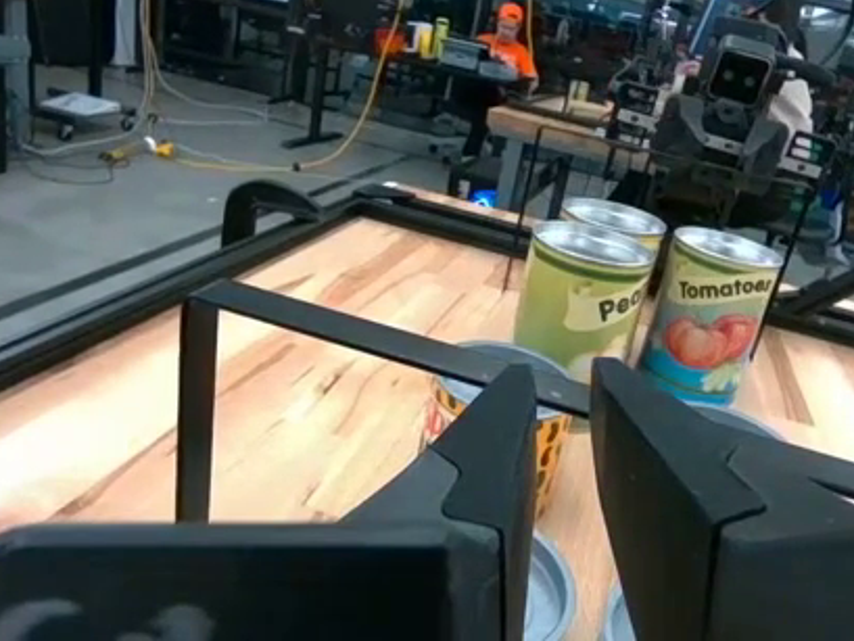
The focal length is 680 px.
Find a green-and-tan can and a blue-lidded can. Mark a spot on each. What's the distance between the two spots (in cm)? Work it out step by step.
Green-and-tan can: pixel (589, 266), depth ≈ 33.8 cm
Blue-lidded can: pixel (721, 276), depth ≈ 39.7 cm
Gap in the image plane ≈ 8.6 cm
Depth gap = 39.7 − 33.8 = 5.9 cm
Distance = √(gap in the image plane² + depth gap²) = √(8.6² + 5.9²) = 10.4 cm
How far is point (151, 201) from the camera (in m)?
3.296
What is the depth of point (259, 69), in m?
5.052
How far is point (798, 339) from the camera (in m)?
0.710
